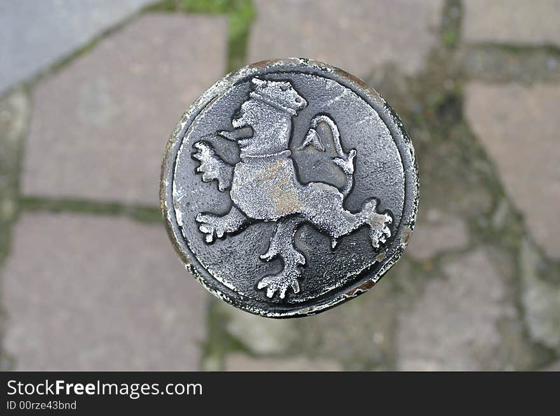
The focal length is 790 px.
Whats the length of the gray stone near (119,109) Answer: 31.0cm.
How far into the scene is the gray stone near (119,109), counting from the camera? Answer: 99.2cm.
